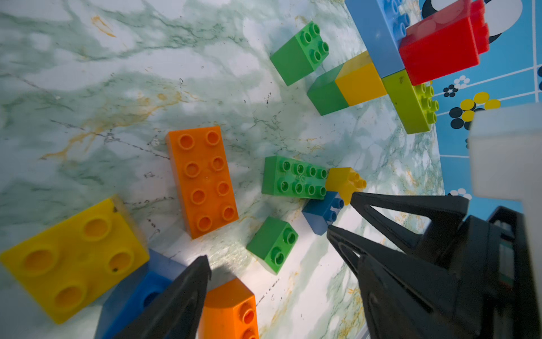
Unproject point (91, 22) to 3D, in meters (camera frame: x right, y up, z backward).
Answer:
(-0.109, 0.074, -0.109)

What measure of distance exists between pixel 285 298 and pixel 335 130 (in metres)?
0.183

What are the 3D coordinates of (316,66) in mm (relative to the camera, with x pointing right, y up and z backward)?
(33, 77, -170)

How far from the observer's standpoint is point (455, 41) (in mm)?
122

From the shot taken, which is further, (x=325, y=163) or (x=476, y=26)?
(x=325, y=163)

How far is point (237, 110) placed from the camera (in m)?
0.162

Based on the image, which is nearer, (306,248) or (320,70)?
(306,248)

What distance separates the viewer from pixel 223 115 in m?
0.154

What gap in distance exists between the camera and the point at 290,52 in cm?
17.0

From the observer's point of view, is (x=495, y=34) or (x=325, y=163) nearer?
(x=325, y=163)

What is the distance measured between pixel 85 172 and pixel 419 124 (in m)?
0.248

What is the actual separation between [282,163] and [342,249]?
0.260 ft

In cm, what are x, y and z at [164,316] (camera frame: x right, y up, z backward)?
(-3.7, -4.7, -6.1)

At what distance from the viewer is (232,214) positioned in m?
0.130

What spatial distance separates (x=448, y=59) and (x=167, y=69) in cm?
19.4

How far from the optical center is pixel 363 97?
0.602 ft

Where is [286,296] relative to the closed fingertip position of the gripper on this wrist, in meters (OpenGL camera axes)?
(0.006, -0.072, -0.085)

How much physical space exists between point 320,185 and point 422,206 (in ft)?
0.270

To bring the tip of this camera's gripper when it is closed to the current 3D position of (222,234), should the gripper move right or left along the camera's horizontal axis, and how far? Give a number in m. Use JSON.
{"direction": "left", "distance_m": 0.044}

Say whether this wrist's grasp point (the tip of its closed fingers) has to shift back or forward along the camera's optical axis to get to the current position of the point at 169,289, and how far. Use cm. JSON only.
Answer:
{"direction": "back", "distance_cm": 2.6}

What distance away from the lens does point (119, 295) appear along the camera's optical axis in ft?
0.299

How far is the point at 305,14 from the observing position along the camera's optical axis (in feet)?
0.730

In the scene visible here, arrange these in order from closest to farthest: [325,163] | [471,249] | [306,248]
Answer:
[471,249] → [306,248] → [325,163]

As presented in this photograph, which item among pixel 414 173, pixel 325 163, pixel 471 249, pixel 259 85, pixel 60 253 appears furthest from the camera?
pixel 414 173

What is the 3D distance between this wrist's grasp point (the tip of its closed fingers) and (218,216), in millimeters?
54

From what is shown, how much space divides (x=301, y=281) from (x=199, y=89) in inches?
7.56

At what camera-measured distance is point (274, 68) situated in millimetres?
190
